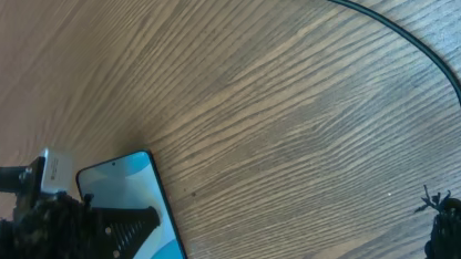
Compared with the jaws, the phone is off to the left.
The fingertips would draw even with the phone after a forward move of 23.8 cm.
